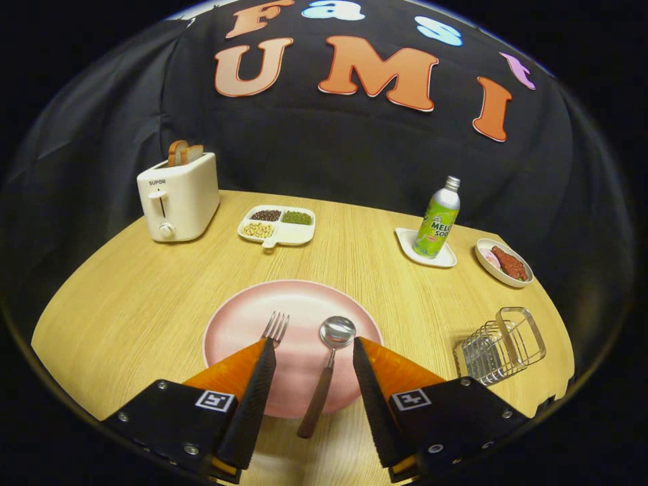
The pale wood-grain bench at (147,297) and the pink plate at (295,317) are 23 centimeters apart.
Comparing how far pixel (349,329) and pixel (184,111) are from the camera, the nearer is pixel (349,329).
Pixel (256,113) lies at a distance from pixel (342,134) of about 30 centimeters.
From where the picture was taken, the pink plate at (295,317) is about 26 centimeters away.
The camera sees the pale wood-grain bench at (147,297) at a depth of 24 centimeters.
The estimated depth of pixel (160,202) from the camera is 30 centimeters.
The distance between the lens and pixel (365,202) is 74 centimeters.
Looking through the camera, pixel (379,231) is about 52 centimeters away.
